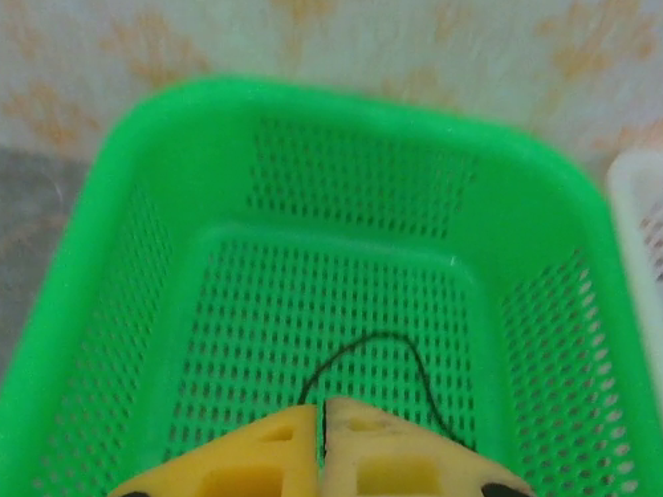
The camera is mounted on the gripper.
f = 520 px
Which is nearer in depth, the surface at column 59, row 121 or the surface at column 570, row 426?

surface at column 570, row 426

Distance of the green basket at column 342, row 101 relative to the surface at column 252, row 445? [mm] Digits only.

236

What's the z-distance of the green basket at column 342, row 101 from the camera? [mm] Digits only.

284

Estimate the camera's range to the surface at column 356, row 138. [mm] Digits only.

294

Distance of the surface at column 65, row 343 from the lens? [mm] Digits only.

195

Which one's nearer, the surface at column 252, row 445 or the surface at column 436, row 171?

surface at column 252, row 445

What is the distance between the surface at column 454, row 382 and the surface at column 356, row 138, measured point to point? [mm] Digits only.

154

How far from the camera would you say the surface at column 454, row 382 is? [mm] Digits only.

311

